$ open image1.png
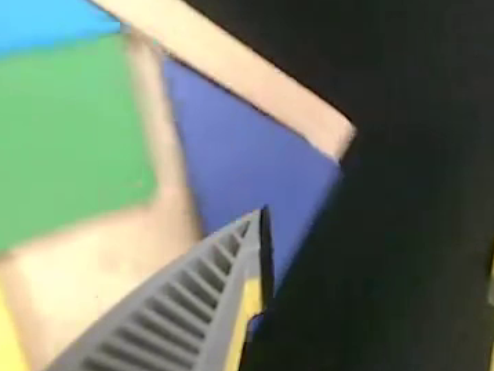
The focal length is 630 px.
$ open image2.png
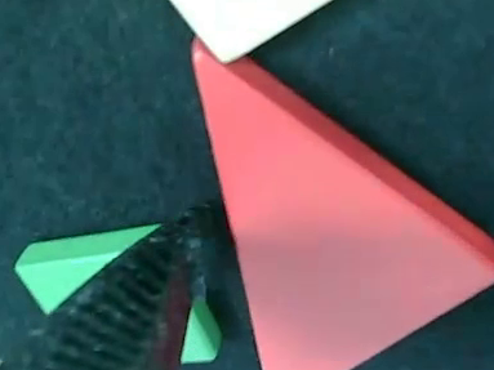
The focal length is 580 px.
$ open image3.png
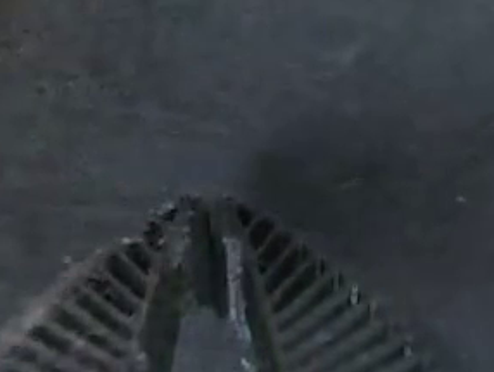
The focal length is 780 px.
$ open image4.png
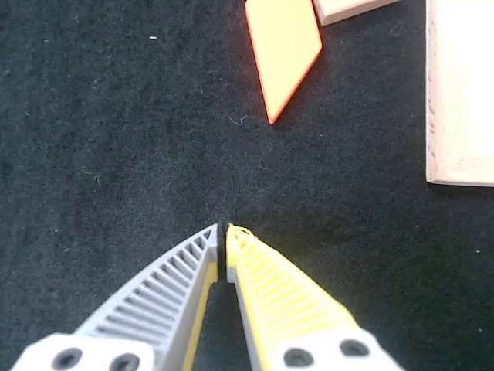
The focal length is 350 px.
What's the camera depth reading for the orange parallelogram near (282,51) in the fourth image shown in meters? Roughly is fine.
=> 0.13
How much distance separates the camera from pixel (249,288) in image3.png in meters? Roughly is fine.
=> 0.11
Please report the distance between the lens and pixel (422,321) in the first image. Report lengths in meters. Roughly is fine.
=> 0.19
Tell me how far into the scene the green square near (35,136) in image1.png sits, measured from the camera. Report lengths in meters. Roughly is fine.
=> 0.13
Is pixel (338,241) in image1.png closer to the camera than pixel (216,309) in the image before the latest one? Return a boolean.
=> false
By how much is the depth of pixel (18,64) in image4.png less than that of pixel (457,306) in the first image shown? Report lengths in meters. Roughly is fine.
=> 0.05
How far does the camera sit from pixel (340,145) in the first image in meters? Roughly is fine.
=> 0.16
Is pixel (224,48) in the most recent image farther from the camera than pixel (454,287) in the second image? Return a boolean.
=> true
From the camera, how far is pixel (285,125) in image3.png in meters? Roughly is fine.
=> 0.13
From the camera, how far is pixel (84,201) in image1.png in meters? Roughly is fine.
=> 0.13
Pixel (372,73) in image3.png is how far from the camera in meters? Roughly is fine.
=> 0.13
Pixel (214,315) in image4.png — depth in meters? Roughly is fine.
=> 0.13
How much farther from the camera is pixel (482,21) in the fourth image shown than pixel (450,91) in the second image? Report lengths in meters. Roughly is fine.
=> 0.04
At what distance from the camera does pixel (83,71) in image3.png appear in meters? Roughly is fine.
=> 0.13
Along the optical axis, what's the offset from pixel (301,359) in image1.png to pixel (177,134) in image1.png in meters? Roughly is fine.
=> -0.03
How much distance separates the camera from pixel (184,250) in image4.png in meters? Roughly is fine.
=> 0.11
